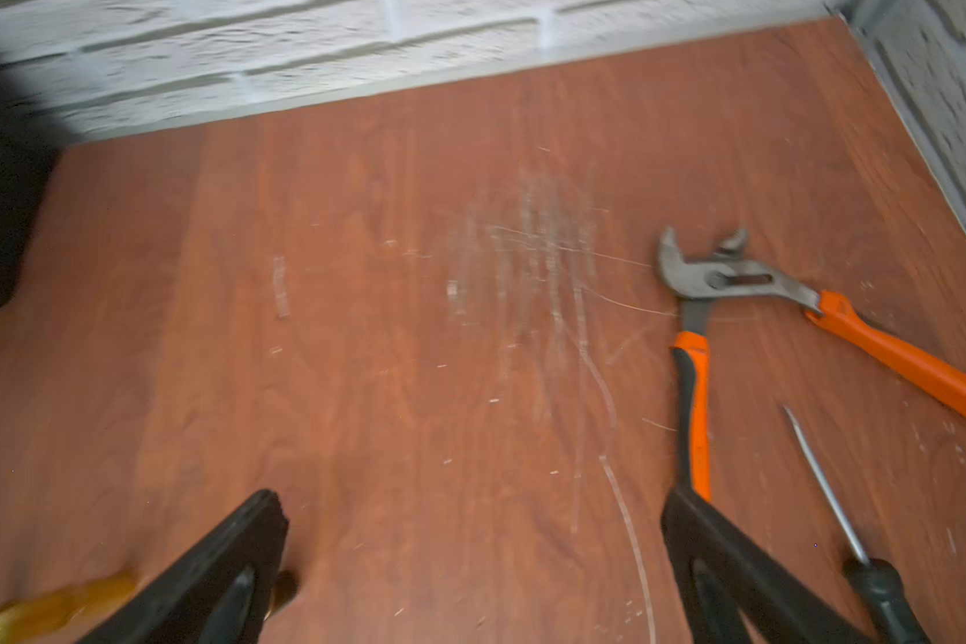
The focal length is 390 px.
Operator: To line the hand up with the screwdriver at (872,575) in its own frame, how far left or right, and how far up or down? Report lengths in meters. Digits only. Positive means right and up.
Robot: 0.197, -0.117
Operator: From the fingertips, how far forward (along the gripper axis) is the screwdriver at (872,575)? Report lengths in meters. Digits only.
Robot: 0.054
